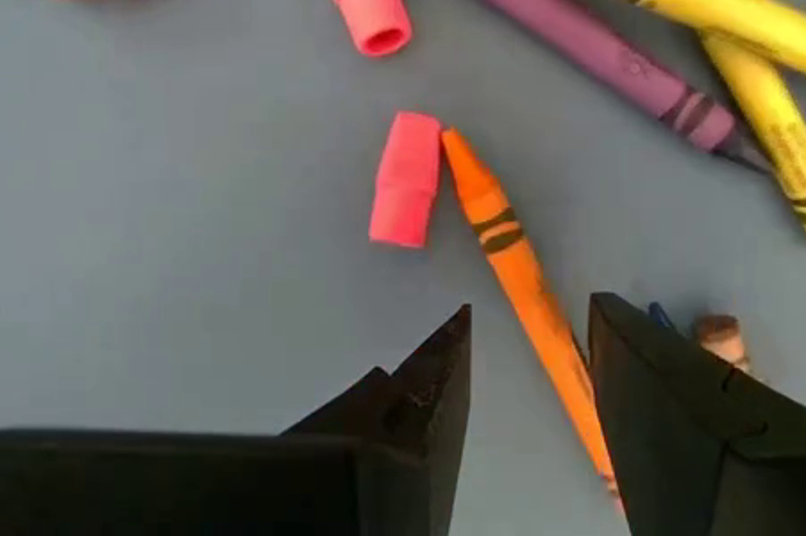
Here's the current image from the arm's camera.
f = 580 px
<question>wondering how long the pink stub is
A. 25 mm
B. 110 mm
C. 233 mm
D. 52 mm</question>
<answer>A</answer>
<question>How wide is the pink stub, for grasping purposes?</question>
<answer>11 mm</answer>
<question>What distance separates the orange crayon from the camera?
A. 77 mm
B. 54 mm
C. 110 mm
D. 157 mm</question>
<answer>C</answer>
